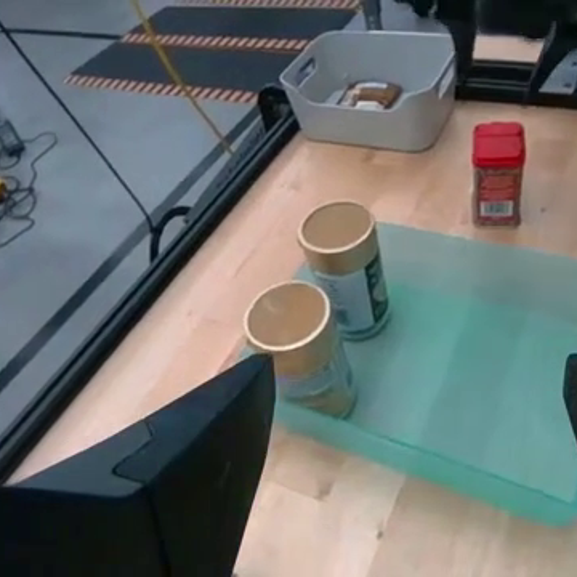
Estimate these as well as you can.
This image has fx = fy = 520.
The estimated depth of the red box from the camera is 47 cm.
The longest measurement of the red box is around 10 cm.
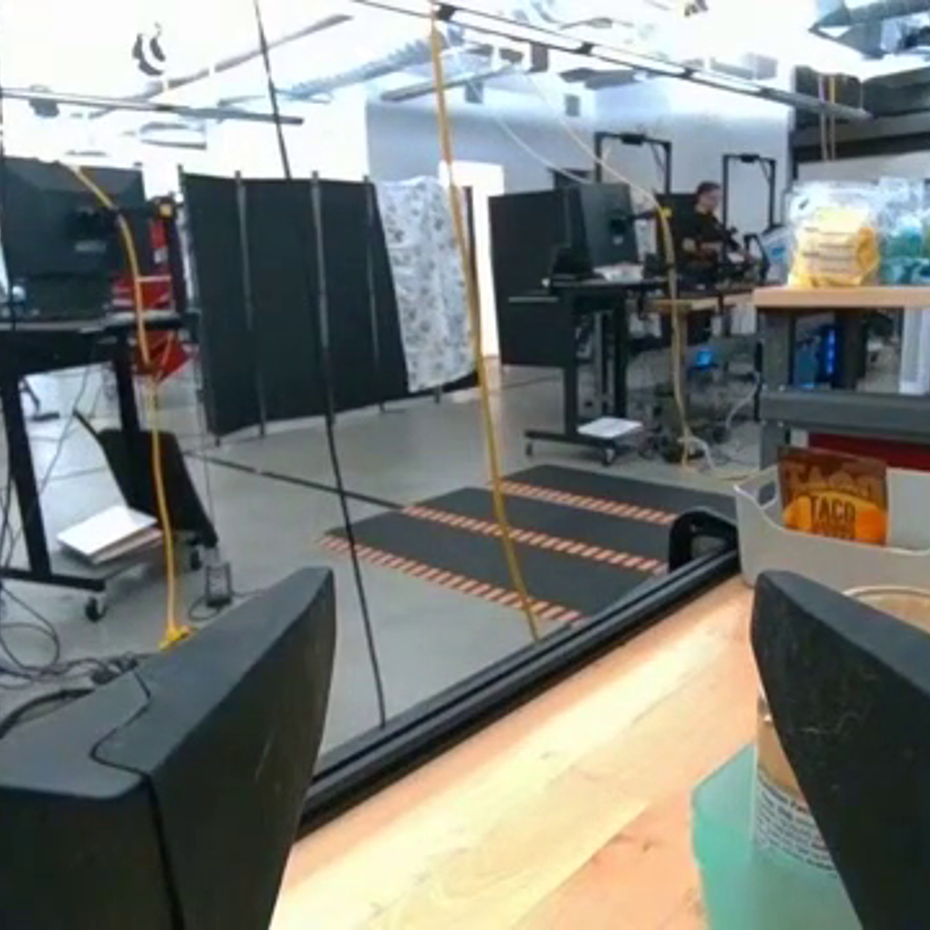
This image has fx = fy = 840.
The estimated depth of the brown packet from the camera is 61 cm.
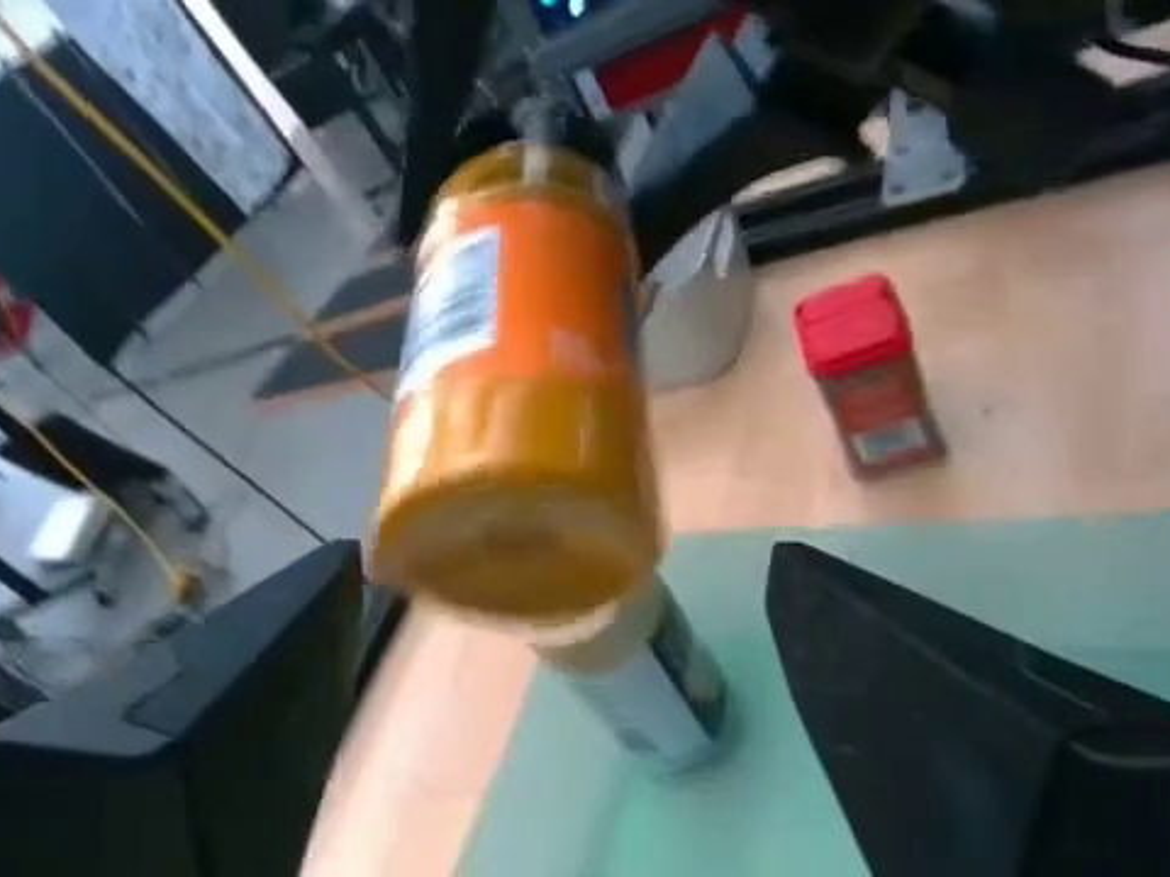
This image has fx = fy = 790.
The estimated depth of the red-capped jar from the camera is 38 cm.
